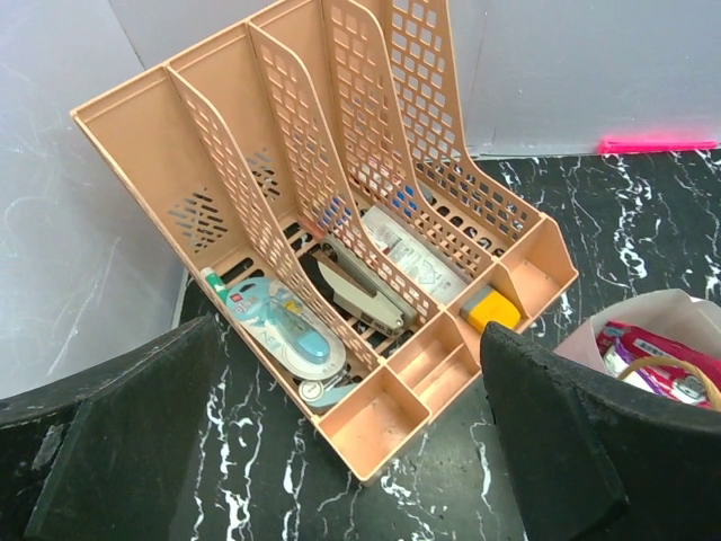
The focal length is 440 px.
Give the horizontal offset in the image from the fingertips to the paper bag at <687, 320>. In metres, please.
0.239 metres to the right
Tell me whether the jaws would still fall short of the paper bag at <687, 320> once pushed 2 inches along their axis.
Yes
